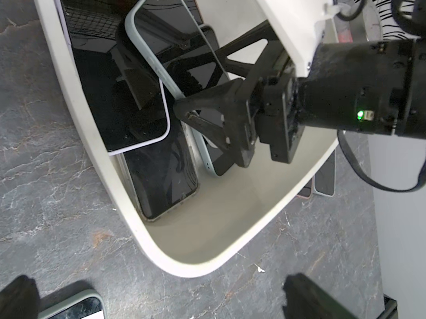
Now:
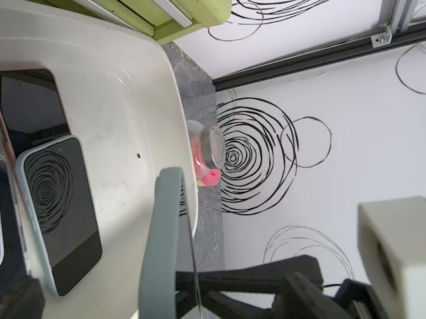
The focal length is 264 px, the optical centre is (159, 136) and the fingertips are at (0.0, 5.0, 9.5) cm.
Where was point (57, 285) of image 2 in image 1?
[213, 165]
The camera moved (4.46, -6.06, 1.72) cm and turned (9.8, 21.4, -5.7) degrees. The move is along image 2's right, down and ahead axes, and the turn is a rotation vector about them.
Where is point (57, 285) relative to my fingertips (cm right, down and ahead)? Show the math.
In image 1: (213, 165)
Lens distortion: small, but non-square pixels can throw off triangulation
Estimated depth ~ 25.1 cm
Right of the camera ~ -9.7 cm
Down from the camera ~ 13.3 cm
From the fingertips = (right, down, depth) - fingertips = (-9.7, 13.3, 25.1) - (0.0, 5.0, 9.5) = (-9.7, 8.3, 15.6) cm
Is that point where the fingertips would close? no
